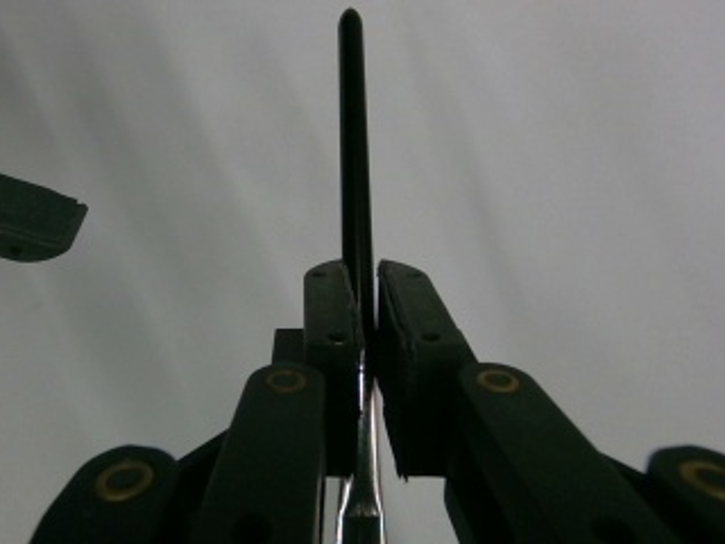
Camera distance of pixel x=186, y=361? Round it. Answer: That's 20 centimeters.
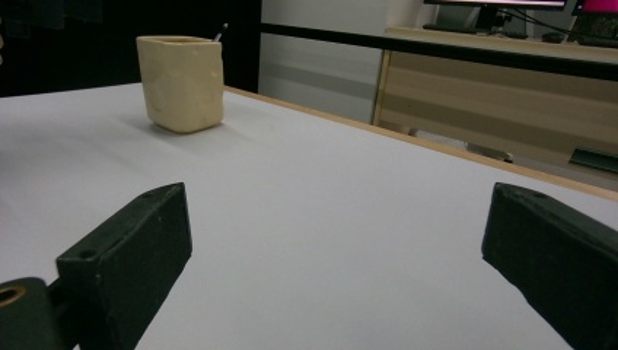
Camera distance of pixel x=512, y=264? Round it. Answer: That's 8 centimeters.
